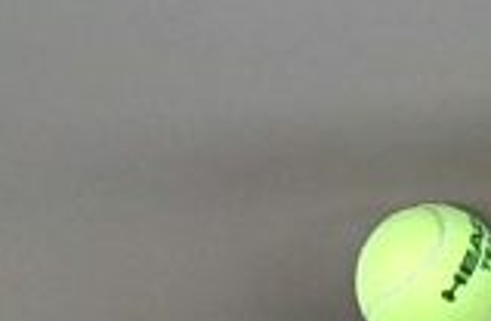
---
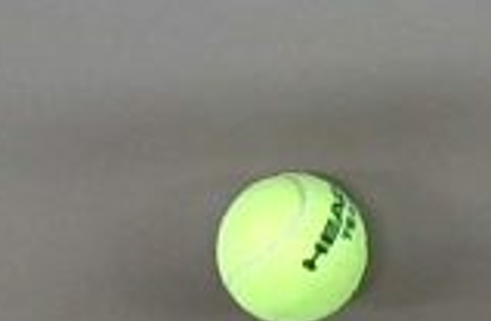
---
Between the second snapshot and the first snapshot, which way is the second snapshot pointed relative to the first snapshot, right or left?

Right.

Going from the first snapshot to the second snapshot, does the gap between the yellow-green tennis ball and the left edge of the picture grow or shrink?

Shrink.

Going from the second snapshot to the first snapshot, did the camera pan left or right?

Left.

